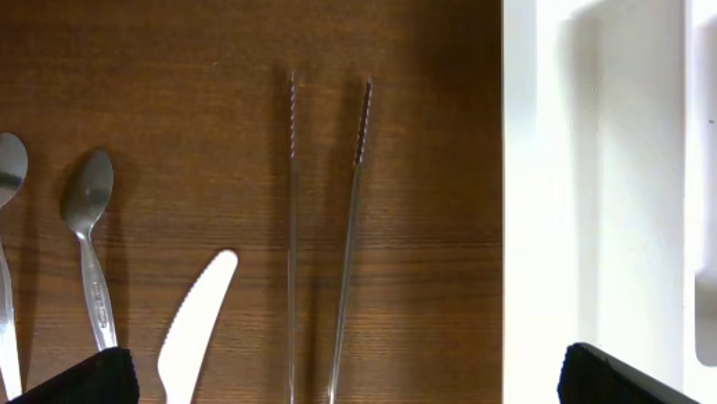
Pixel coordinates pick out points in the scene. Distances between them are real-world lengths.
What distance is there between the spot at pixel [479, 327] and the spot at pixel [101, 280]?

20.6 centimeters

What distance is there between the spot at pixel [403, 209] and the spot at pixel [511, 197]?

6.4 centimeters

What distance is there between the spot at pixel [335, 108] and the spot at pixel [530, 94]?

10.0 centimeters

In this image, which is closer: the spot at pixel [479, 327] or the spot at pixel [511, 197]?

the spot at pixel [511, 197]

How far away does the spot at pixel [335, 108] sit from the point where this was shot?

24.8 centimeters

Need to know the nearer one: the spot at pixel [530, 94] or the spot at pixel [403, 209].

the spot at pixel [530, 94]

